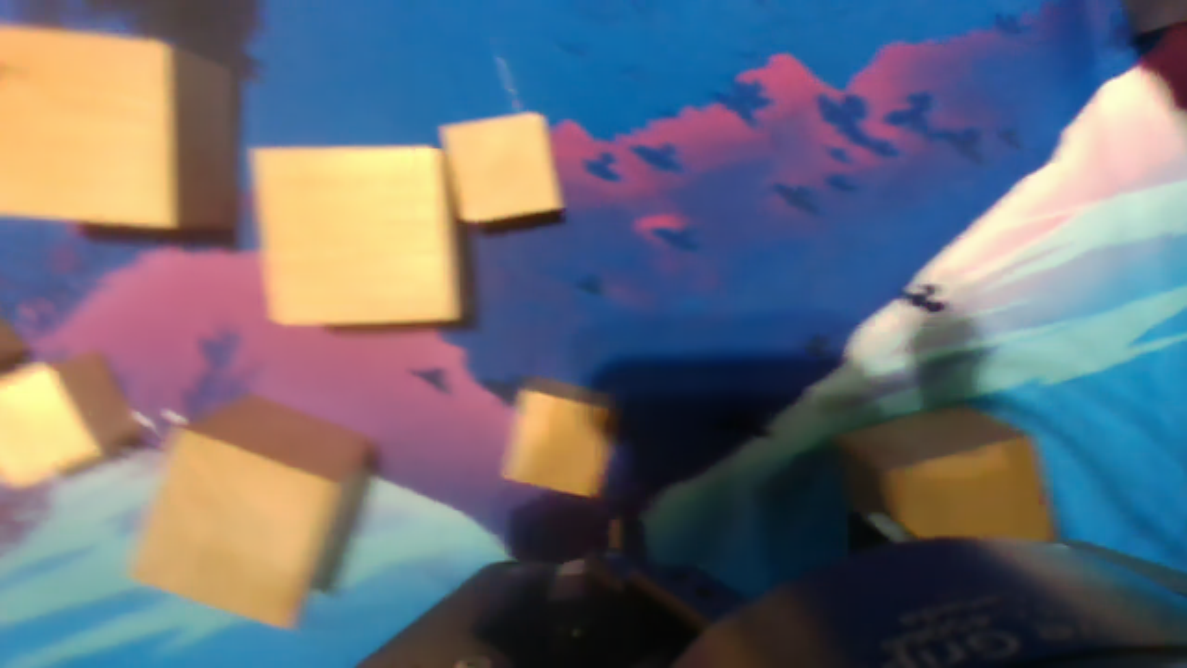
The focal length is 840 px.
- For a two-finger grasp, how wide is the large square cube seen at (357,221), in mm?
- 54 mm
